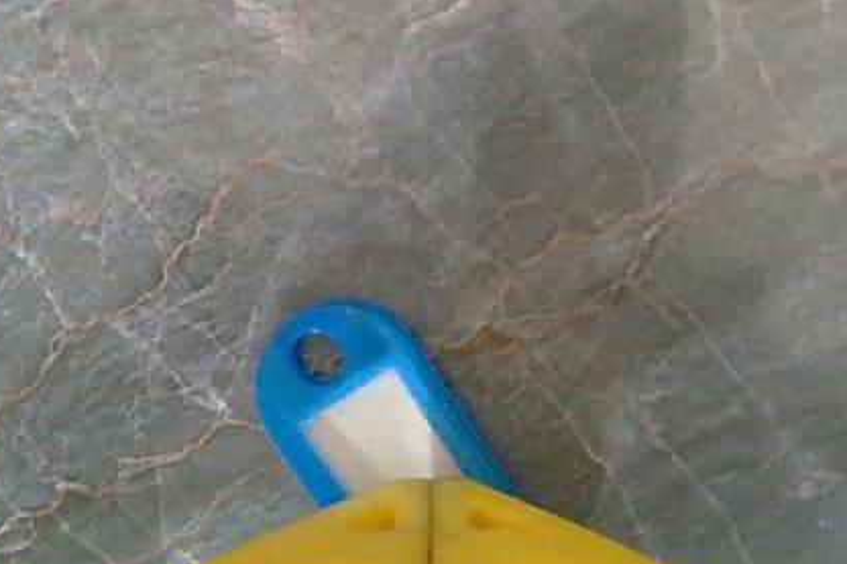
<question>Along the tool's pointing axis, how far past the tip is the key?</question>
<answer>around 0.6 cm</answer>
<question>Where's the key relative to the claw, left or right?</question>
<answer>left</answer>
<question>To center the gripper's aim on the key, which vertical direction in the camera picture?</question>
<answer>up</answer>
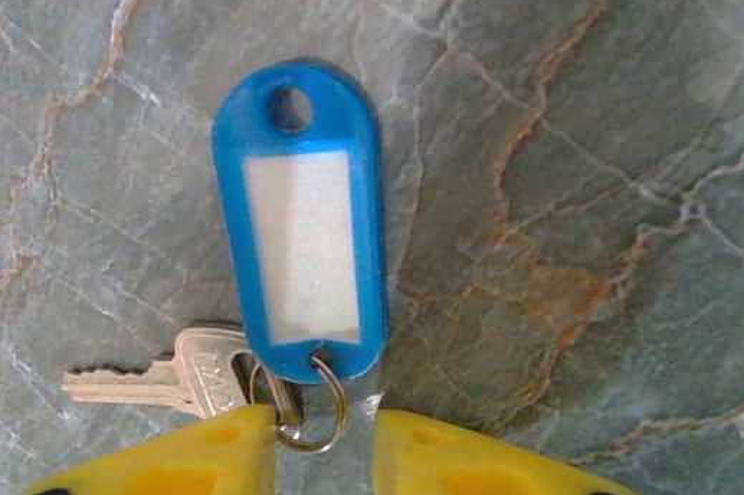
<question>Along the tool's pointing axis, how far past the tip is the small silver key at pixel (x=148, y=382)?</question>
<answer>around 1.2 cm</answer>
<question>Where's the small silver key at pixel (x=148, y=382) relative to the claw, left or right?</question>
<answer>left</answer>
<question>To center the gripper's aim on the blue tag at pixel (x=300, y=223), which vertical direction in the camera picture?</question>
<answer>up</answer>
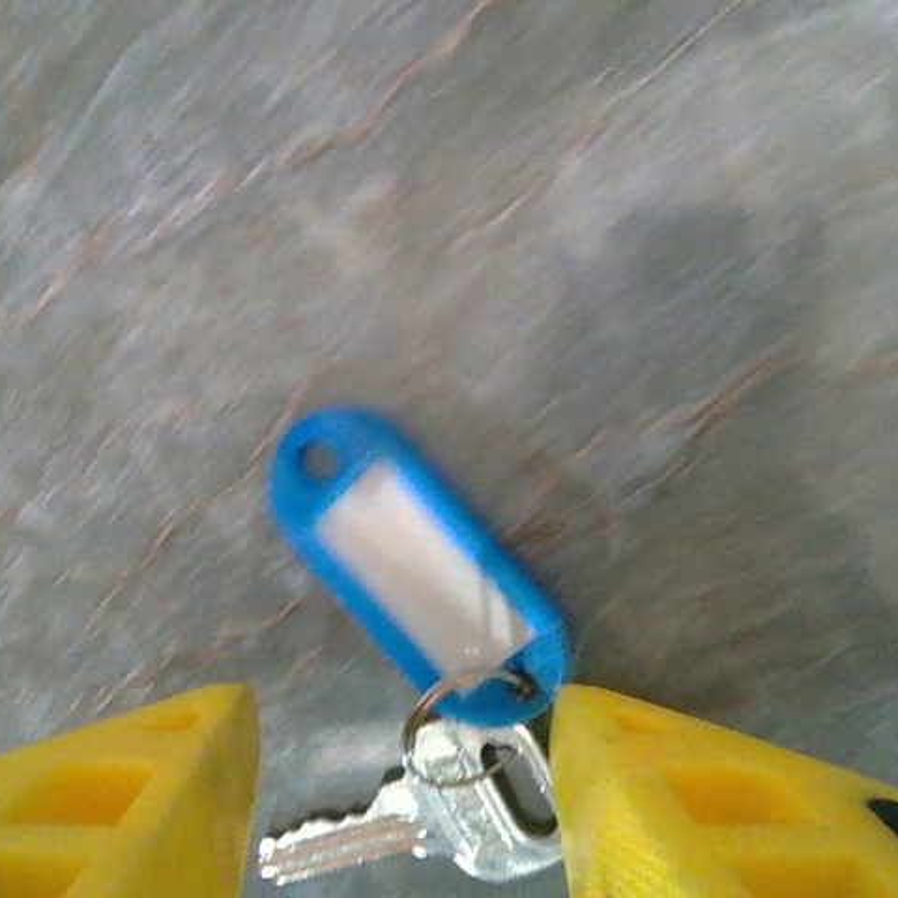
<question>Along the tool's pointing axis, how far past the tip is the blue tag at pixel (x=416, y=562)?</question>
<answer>around 1.1 cm</answer>
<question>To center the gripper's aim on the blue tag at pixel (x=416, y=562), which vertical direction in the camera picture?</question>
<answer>up</answer>
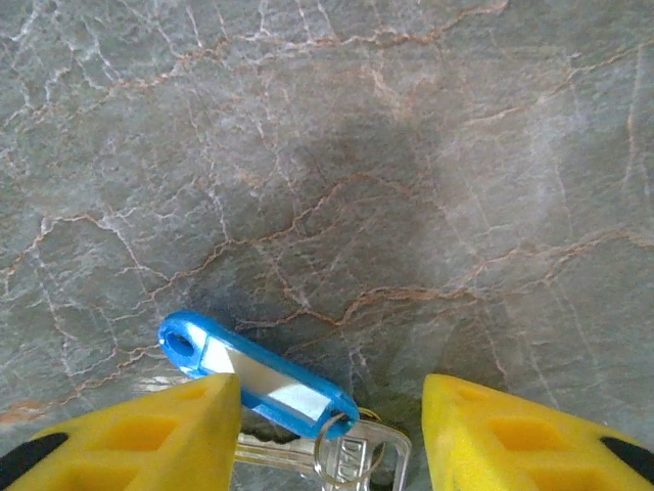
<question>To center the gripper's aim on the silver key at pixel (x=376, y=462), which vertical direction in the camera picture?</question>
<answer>down</answer>
